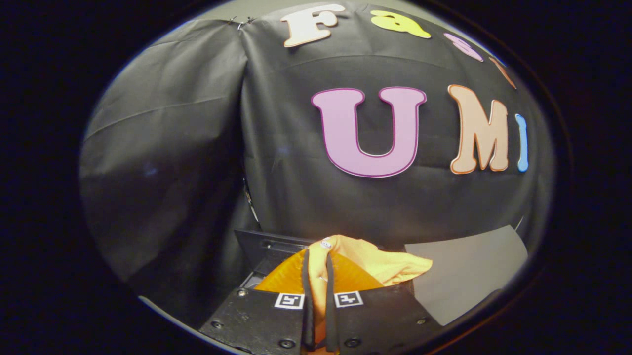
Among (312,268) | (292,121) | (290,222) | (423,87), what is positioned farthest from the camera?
(290,222)

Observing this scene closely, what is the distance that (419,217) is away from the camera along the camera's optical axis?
17.05 inches

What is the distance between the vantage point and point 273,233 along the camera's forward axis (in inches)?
23.42

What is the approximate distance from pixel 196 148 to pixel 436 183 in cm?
65.4

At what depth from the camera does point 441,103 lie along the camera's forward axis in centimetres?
28.5

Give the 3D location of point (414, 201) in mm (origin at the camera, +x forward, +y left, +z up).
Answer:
(425, -288, -60)

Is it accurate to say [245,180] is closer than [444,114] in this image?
No

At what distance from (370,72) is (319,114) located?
0.681 feet

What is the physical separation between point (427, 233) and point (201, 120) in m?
0.786

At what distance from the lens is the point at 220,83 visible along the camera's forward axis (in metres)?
0.311

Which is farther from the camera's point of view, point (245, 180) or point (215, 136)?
point (245, 180)

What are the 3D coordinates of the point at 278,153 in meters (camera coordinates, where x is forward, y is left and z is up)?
(0.500, 0.131, 0.114)

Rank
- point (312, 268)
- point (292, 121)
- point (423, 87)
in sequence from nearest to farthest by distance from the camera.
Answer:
point (312, 268), point (423, 87), point (292, 121)

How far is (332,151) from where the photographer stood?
0.461 meters

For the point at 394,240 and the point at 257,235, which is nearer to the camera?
the point at 257,235

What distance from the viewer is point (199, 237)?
33.8 cm

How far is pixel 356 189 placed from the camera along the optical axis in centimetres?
47.9

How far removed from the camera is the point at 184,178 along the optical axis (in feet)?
0.950

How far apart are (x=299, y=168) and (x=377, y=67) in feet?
1.412

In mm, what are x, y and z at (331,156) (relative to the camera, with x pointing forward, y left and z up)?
(467, -35, 94)

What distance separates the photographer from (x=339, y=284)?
0.264 feet

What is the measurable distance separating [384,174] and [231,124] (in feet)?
1.571

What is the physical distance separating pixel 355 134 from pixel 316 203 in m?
0.280
